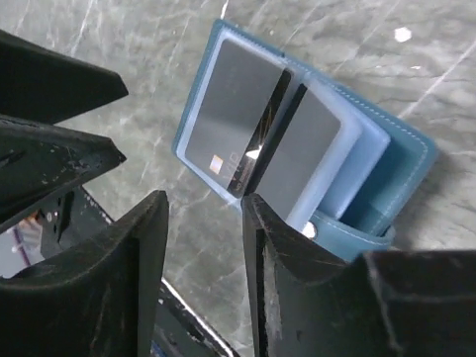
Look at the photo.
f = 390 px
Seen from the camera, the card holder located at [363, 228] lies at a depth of 0.17 m.
